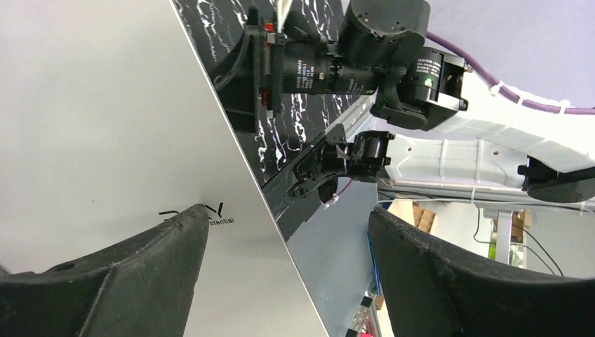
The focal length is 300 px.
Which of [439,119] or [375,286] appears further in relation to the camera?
[375,286]

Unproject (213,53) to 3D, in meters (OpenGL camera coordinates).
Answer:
(-0.103, 0.155, -0.397)

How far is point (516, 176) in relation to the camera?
1.367 feet

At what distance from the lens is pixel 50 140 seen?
0.430 ft

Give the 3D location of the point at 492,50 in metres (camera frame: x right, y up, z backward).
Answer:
(0.407, 0.245, -0.608)

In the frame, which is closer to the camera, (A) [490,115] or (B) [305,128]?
(A) [490,115]

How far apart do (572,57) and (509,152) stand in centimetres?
30.2

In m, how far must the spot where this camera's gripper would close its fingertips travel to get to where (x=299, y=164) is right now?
0.410

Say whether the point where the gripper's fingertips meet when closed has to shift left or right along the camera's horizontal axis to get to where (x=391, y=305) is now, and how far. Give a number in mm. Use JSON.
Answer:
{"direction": "right", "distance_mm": 39}

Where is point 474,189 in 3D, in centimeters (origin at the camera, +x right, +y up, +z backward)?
(43.2, -4.3, -71.1)

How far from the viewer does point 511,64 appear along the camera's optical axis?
23.74 inches

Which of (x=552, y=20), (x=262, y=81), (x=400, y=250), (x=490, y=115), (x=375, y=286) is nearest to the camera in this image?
(x=400, y=250)

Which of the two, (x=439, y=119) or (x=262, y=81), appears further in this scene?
(x=439, y=119)

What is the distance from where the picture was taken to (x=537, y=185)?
40.2 cm

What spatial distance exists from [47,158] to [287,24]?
8.92 inches

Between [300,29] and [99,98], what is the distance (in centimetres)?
21.9

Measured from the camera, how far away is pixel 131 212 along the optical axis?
0.479 ft

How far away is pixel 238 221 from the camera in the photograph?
14.6 centimetres

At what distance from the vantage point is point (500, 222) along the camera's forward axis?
28.51 inches

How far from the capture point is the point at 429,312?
82 mm

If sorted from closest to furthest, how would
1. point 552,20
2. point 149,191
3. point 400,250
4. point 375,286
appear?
point 400,250 < point 149,191 < point 552,20 < point 375,286

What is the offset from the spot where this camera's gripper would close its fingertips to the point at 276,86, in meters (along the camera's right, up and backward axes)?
(-0.013, 0.101, -0.147)

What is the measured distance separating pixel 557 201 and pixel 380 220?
0.431 metres

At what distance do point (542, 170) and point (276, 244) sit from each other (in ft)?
1.360

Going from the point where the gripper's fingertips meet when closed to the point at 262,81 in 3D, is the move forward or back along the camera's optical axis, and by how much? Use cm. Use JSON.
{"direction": "forward", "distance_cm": 13.4}

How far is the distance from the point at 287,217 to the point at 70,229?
0.408 meters

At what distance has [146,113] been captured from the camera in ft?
0.414
